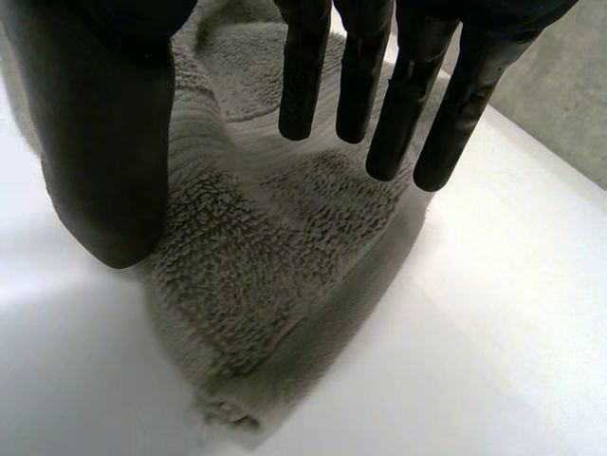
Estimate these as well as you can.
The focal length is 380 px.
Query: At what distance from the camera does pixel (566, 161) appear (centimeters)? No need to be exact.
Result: 56 centimeters
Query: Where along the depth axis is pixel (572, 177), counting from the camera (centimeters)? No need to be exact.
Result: 52 centimeters
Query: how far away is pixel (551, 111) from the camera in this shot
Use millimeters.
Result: 561 millimeters
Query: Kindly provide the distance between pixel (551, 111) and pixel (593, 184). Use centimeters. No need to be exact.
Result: 12 centimeters
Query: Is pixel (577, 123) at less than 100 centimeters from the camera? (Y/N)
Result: Y
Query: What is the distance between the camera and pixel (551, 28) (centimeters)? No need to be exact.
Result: 54 centimeters
